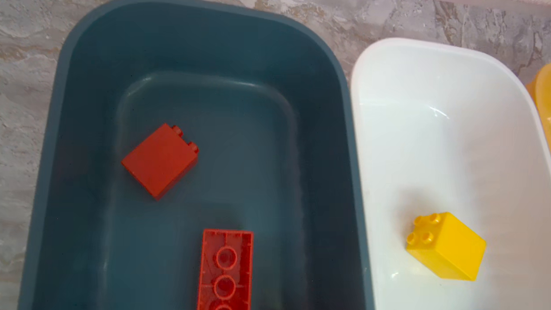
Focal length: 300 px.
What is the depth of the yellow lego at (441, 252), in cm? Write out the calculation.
Actual size ≈ 4.1 cm
Edges: (429, 268), (464, 225)
Size in the image = √((464 − 429)² + (268 − 225)²) = 55 px
Distance from the camera = focal length × actual size ÷ size in the image = 300 × 4.1 ÷ 55 = 22.4 cm
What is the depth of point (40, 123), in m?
0.203
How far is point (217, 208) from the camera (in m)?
0.215
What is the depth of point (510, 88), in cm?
24.0
